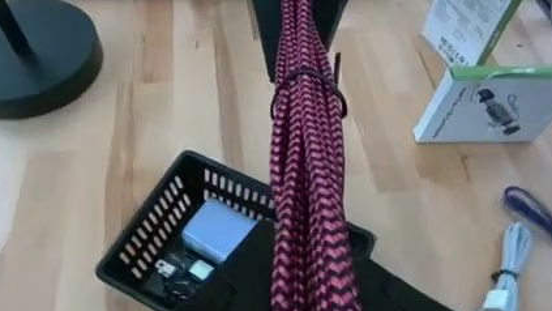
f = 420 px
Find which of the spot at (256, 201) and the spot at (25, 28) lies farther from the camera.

The spot at (25, 28)

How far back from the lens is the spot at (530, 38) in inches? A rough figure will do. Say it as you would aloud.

Twenty inches

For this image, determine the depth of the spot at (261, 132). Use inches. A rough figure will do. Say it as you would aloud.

Sixteen inches

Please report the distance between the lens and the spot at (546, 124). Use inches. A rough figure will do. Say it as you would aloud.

Sixteen inches

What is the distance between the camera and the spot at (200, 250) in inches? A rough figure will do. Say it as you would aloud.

Twelve inches

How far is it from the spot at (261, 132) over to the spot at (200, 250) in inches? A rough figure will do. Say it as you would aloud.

Five inches

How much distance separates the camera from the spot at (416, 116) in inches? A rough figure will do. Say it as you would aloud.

Seventeen inches

